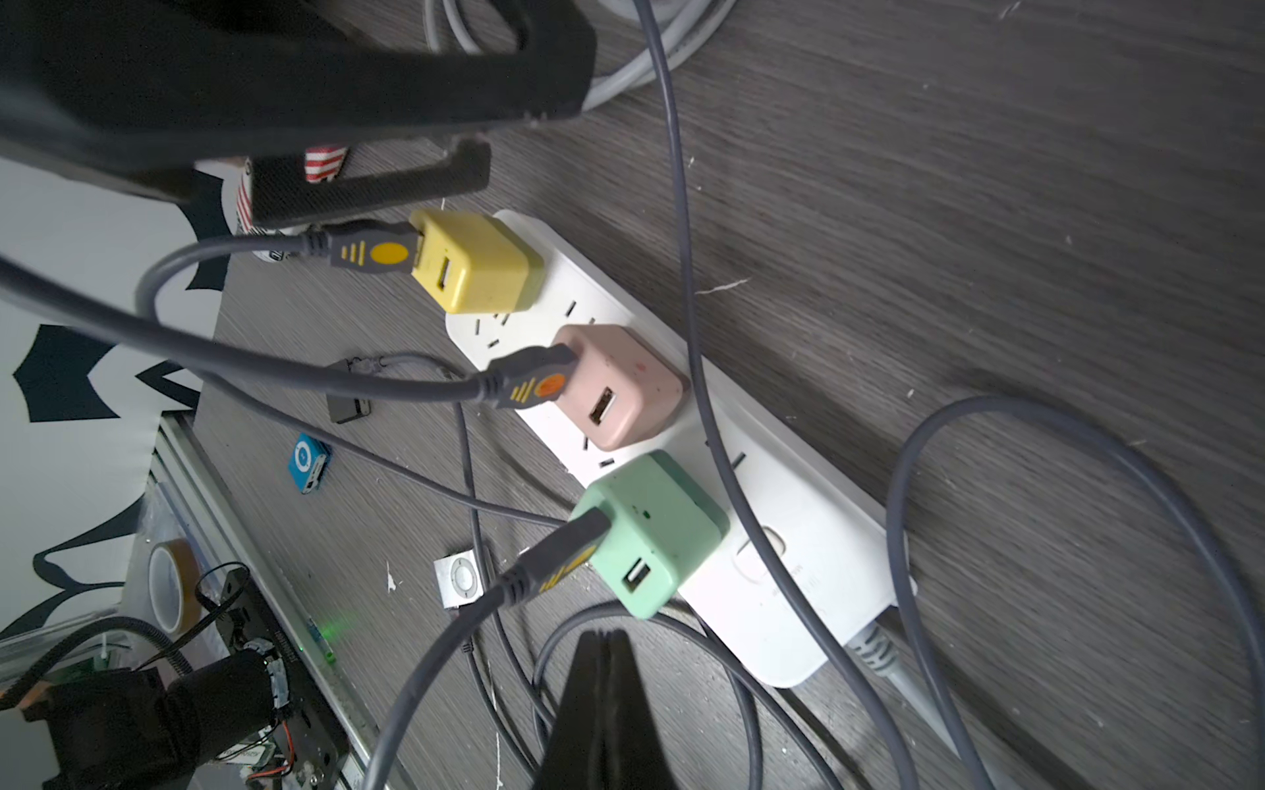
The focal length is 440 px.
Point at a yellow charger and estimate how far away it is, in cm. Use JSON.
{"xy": [481, 270], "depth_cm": 17.1}
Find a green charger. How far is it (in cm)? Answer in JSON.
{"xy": [669, 525], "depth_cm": 14.0}
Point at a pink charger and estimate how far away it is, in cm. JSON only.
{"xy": [621, 396], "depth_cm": 14.0}
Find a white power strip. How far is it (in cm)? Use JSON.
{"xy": [819, 514], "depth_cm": 15.4}
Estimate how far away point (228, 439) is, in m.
0.431
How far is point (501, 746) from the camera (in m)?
0.272
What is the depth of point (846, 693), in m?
0.179
